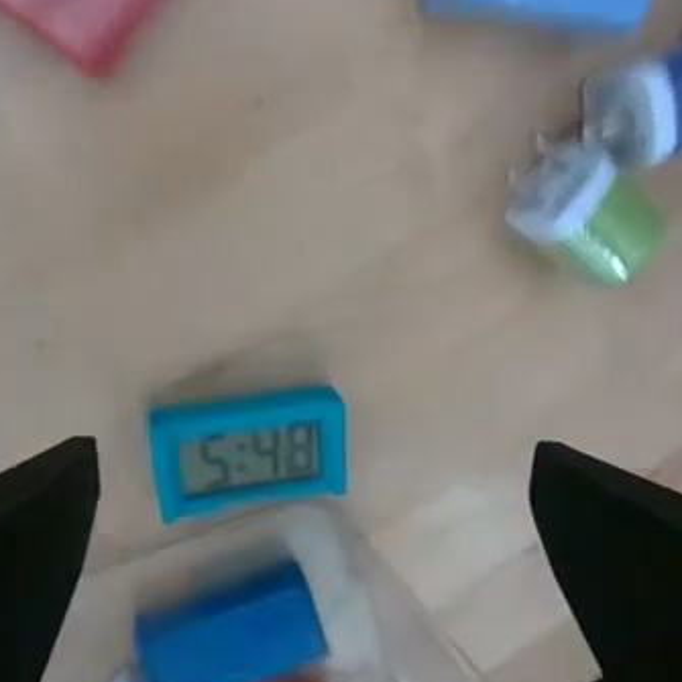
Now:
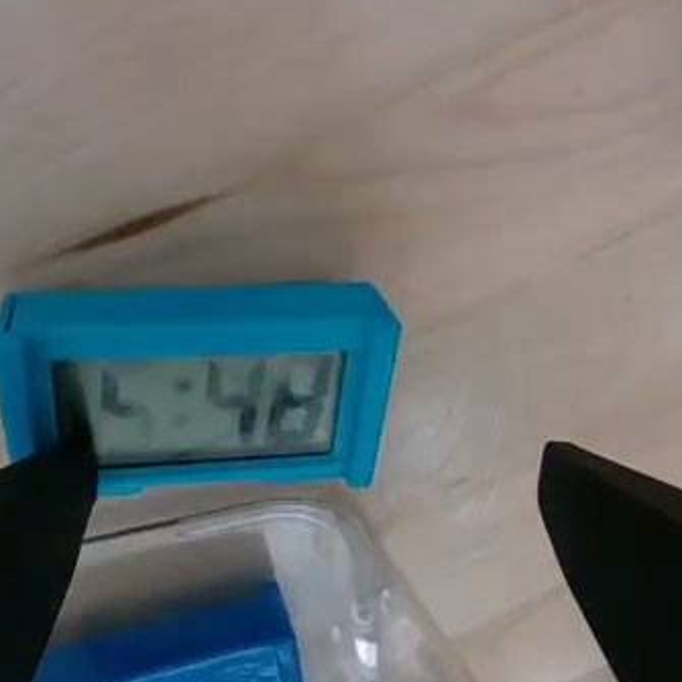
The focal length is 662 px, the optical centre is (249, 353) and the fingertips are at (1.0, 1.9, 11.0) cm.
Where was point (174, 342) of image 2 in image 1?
[234, 425]
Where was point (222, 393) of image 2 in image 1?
[261, 449]
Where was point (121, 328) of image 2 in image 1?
[210, 417]
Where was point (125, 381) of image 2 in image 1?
[213, 446]
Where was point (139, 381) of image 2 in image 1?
[220, 446]
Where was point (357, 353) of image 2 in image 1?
[324, 421]
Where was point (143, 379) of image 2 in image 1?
[221, 445]
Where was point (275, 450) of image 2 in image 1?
[292, 477]
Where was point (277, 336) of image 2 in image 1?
[284, 417]
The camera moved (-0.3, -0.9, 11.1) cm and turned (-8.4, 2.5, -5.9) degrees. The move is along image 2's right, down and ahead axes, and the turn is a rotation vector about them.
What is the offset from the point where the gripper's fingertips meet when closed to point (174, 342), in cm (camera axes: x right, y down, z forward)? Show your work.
Match in image 1: (234, 425)
Lens distortion: small
Corrected for the turn = (234, 425) rotated by (8.4, -2.5, 5.9) degrees = (203, 324)
Disparity in x = 203 - 174 = 29 px
Pixels from centre = 203 - 249 = -46 px
Depth = (focal length * move right - pixels from centre * move ahead) / disparity = (662 * (-0.3) - (-46) * 11.1) / 29 = (-198.6 - (-510.6)) / 29 = 312 / 29 = 10.8 cm
Right of the camera = (x - centre x) * depth / focal length = (174 - 249) * 10.8 / 662 = -1.2 cm
Down from the camera = (y - centre y) * depth / focal length = (342 - 353) * 10.8 / 662 = -0.2 cm
Offset = (right, down, depth) - fingertips = (-1.2, -0.2, 10.8) - (1.0, 1.9, 11.0) = (-2.2, -2.1, -0.2) cm
Would the fingertips close on that exact spot? no
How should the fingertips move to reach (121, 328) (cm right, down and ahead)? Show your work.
Match in image 1: (210, 417)
Lens distortion: small
Corrected for the turn = (210, 417) rotated by (8.4, -2.5, 5.9) degrees = (180, 314)
Disparity in x = 180 - 121 = 59 px
Pixels from centre = 180 - 249 = -69 px
Depth = (focal length * move right - pixels from centre * move ahead) / disparity = (662 * (-0.3) - (-69) * 11.1) / 59 = (-198.6 - (-765.9)) / 59 = 567.3 / 59 = 9.6 cm
Right of the camera = (x - centre x) * depth / focal length = (121 - 249) * 9.6 / 662 = -1.9 cm
Down from the camera = (y - centre y) * depth / focal length = (328 - 353) * 9.6 / 662 = -0.4 cm
Offset = (right, down, depth) - fingertips = (-1.9, -0.4, 9.6) - (1.0, 1.9, 11.0) = (-2.9, -2.3, -1.4) cm
Would the fingertips close on that exact spot? no
